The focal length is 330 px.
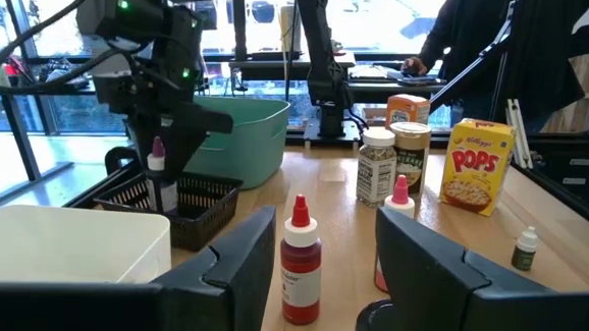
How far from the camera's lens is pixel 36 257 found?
13.50 inches

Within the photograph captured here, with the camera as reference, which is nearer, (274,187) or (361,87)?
(274,187)

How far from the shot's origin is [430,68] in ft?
4.86

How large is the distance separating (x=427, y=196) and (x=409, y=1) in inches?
122.01

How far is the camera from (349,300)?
320mm

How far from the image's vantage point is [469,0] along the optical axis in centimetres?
127.2

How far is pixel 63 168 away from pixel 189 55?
10.521 feet

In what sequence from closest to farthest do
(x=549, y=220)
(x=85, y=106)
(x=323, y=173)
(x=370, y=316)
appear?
(x=370, y=316), (x=549, y=220), (x=323, y=173), (x=85, y=106)

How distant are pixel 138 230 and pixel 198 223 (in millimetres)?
66

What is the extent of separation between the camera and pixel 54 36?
3462 millimetres

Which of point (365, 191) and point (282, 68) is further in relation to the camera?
point (282, 68)

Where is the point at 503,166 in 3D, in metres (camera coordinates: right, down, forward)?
(0.276, 0.001, 0.432)

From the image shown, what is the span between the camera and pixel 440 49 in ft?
4.78

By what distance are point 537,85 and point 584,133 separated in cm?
60.7

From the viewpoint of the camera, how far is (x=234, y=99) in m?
0.67

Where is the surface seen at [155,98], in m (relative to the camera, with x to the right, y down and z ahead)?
(-0.159, -0.077, 0.374)

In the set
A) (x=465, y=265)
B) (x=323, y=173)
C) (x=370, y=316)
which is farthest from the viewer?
(x=323, y=173)

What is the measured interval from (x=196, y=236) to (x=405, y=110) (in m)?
0.45

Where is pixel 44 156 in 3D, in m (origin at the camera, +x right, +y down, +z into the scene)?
(-2.453, -0.090, 3.198)

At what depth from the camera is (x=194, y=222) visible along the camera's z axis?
1.204 feet

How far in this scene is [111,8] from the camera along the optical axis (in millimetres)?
315

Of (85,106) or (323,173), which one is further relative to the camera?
(85,106)

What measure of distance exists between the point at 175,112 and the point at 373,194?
0.29 m
